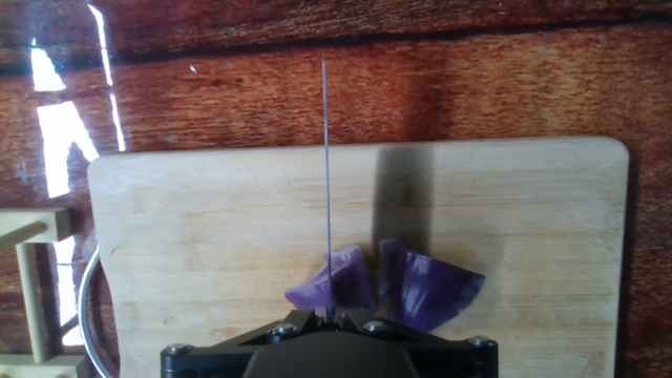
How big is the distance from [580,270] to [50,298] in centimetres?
36.2

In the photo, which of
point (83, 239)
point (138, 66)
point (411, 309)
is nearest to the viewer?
point (411, 309)

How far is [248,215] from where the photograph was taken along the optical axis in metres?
0.304

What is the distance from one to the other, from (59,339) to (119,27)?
227 millimetres

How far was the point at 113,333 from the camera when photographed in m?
0.343

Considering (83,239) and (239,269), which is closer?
(239,269)

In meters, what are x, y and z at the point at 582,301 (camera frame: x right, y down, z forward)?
(0.154, 0.074, 0.302)

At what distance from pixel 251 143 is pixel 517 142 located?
0.168 meters

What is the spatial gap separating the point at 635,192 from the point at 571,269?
65 mm

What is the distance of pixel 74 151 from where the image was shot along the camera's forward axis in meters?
0.322

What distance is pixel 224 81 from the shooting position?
0.308 meters

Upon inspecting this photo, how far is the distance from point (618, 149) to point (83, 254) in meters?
0.357

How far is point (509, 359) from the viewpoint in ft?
1.024

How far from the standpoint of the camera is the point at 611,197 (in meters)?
0.289

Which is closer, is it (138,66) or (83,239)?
(138,66)

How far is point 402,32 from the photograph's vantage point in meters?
0.295

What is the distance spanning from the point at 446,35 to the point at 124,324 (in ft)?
0.938

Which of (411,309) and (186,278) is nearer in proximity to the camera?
(411,309)

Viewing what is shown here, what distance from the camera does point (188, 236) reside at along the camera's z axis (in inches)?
12.19

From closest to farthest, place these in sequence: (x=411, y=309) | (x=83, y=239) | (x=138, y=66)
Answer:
1. (x=411, y=309)
2. (x=138, y=66)
3. (x=83, y=239)

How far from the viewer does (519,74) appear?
0.969ft

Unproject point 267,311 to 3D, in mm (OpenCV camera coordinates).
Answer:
(-48, 84, 316)

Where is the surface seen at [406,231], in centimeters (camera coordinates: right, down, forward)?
(4.3, 3.0, 30.0)
